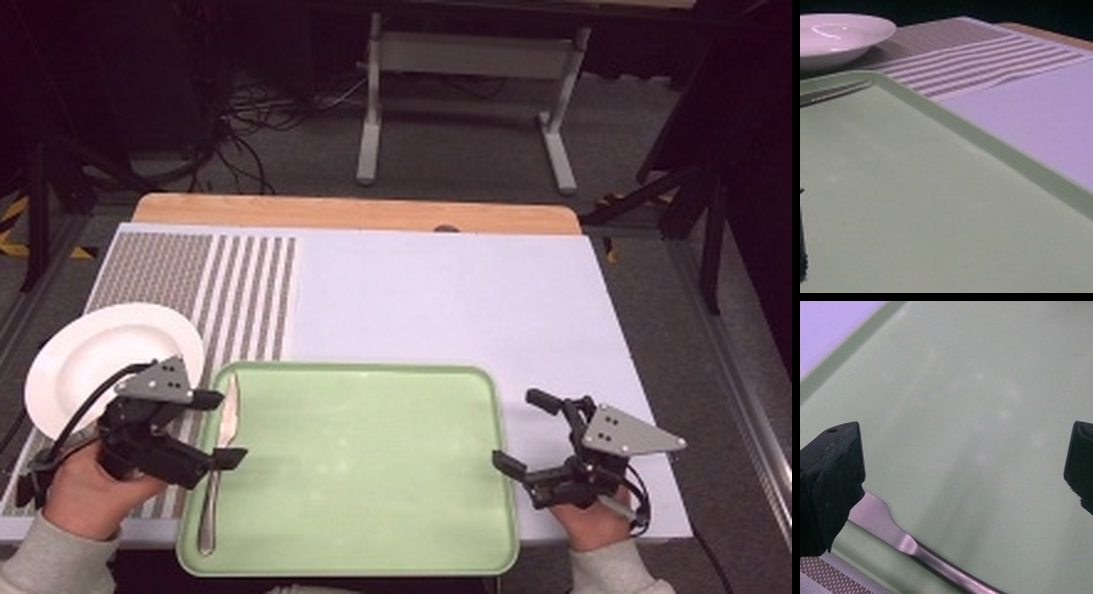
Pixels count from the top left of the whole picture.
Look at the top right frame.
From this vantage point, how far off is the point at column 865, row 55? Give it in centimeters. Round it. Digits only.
56
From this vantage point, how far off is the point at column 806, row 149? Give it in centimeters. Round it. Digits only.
32
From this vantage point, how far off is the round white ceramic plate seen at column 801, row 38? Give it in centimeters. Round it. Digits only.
59
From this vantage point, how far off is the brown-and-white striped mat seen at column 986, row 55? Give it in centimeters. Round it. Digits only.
54
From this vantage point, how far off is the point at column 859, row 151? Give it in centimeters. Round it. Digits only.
32
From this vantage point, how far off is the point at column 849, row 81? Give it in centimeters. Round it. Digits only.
45
